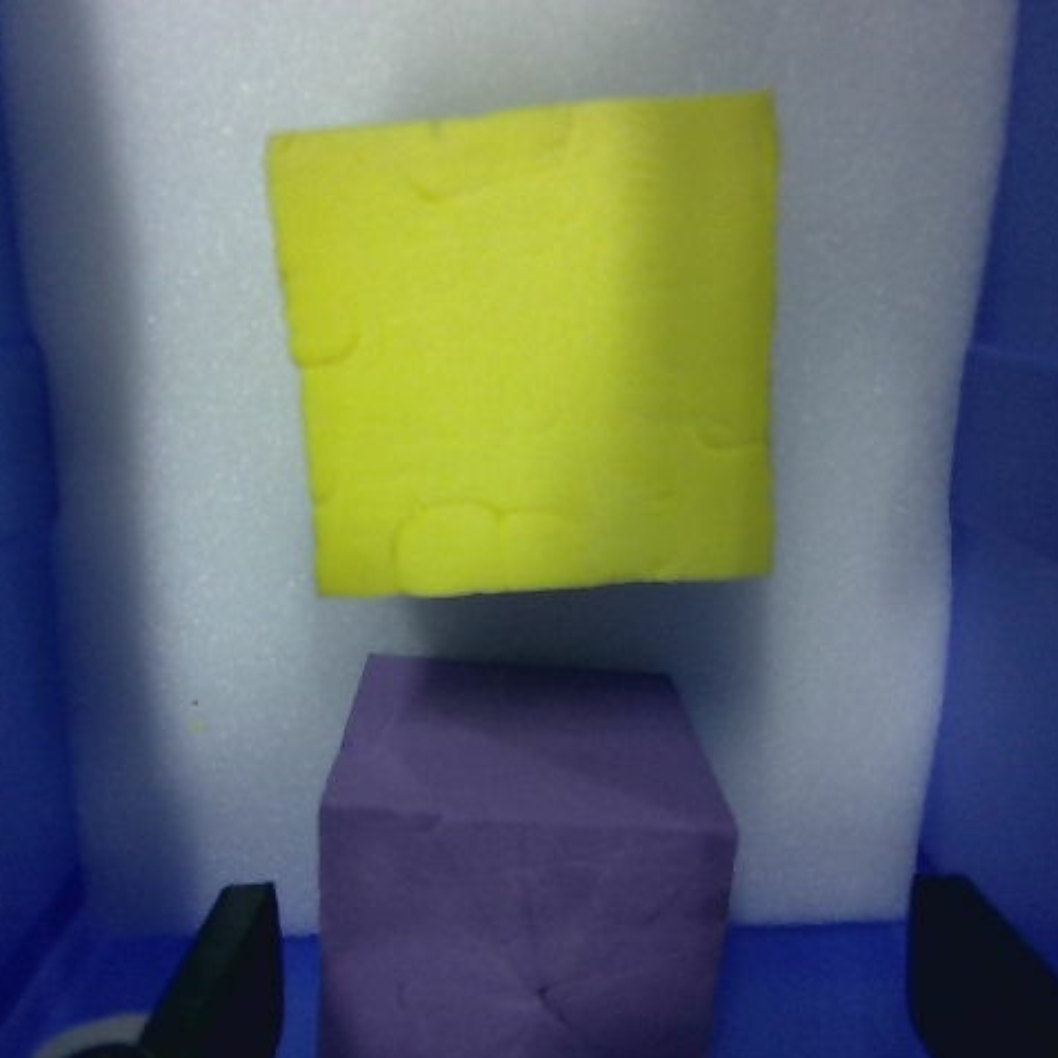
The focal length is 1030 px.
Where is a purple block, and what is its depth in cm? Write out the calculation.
Position in the image: (525, 865)
Edge pixels: (321, 861), (734, 861)
Size in the image = 734 - 321 = 413 px
Real size ~ 5.9 cm
Distance from the camera = focal length * real size / size in the image = 1030 * 5.9 / 413 = 14.7 cm
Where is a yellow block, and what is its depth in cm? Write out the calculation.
Position in the image: (534, 343)
Edge pixels: (293, 362), (775, 332)
Size in the image = sqrt((775 - 293)**2 + (362 - 332)**2) = 483 px
Real size ~ 5.9 cm
Distance from the camera = focal length * real size / size in the image = 1030 * 5.9 / 483 = 12.6 cm
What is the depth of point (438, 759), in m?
0.16
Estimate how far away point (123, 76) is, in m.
0.17
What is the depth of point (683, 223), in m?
0.12
